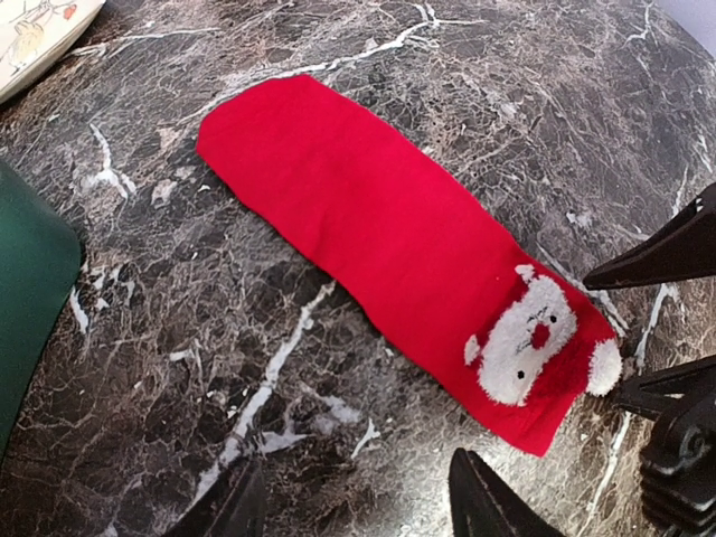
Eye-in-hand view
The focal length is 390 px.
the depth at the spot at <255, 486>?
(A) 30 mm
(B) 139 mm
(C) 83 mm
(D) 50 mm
C
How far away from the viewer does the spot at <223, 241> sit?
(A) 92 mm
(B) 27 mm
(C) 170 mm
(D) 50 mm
C
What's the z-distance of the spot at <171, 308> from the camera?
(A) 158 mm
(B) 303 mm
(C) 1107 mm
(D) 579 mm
A
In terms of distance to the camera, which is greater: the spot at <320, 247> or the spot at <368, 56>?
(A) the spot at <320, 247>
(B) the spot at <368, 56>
B
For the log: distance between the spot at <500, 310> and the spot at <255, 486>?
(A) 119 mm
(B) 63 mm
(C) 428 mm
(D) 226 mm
A
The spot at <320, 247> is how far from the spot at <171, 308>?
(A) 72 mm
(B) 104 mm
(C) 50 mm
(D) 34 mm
A
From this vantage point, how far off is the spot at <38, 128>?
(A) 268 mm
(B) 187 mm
B
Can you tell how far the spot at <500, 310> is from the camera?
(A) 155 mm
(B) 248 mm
A
